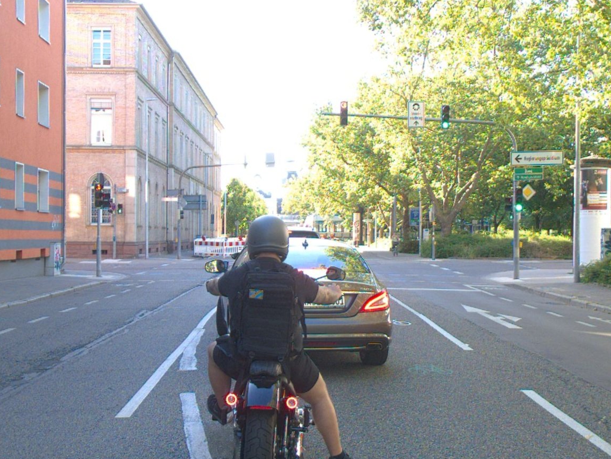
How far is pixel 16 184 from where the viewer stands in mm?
25970

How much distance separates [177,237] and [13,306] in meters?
44.8

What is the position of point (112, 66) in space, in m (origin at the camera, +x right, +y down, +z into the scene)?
(-10.90, -8.75, 48.32)

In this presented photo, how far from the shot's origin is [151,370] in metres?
9.71

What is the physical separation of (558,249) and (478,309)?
35.9 meters

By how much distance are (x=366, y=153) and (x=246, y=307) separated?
2567 inches

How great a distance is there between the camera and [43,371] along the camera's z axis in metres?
9.87

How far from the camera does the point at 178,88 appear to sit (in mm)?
64435

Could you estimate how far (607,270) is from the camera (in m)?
24.3

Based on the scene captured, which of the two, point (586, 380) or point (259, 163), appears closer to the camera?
point (586, 380)

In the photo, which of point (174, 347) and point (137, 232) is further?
point (137, 232)

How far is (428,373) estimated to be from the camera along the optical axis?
370 inches

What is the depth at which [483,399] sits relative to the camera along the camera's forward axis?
8.00 m

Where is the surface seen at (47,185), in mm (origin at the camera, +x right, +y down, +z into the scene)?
(-8888, -1460, 29523)

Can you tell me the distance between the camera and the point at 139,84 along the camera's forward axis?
49597 millimetres

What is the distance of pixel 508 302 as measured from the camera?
20219mm

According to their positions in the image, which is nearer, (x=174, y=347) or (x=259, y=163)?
(x=174, y=347)

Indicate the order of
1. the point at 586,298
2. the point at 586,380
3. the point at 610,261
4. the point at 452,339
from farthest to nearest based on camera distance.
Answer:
the point at 610,261, the point at 586,298, the point at 452,339, the point at 586,380

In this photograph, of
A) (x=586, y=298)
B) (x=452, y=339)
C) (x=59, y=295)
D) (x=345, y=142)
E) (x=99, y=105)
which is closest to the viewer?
(x=452, y=339)

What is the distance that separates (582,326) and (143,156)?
39.4 metres

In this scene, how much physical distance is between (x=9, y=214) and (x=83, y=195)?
76.1ft

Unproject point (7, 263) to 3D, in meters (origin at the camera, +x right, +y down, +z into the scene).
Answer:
(-8.94, 0.98, 25.75)

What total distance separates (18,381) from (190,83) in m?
63.5
